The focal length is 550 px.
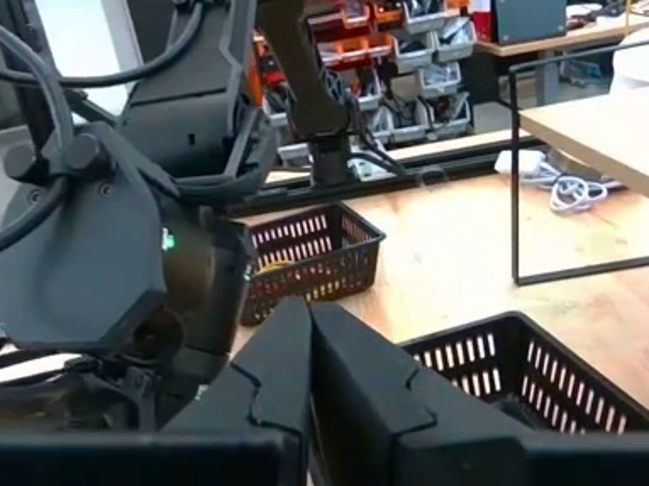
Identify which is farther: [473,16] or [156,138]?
[473,16]

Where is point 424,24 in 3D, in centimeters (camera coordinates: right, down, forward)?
(36.7, -82.3, 209.4)

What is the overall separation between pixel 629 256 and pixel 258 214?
420mm

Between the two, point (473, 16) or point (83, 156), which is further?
point (473, 16)

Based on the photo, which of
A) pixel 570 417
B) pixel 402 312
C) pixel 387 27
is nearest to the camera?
pixel 570 417

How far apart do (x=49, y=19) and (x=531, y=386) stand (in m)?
4.90

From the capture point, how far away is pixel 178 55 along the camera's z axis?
0.28 metres

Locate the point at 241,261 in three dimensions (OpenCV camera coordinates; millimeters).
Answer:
(-38, 8, 248)

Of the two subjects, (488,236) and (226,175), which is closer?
(226,175)

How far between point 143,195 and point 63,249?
1.32 inches

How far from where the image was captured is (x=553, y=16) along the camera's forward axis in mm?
2075

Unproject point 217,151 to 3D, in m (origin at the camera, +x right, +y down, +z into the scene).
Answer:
(-0.048, -0.041, 0.240)

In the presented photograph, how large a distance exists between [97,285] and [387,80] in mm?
2201

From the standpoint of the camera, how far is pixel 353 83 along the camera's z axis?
2252 millimetres

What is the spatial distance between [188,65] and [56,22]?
475.9 cm

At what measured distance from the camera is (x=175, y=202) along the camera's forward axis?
0.653ft

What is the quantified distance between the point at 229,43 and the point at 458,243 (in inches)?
14.06

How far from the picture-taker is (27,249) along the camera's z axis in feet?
0.59

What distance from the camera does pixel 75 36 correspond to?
13.805ft

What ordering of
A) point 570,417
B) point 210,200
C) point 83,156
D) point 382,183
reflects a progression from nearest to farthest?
point 83,156, point 210,200, point 570,417, point 382,183

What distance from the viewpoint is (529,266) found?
50.9 cm

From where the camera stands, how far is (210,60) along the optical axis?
277 mm

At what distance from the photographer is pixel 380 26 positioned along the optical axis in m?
2.13
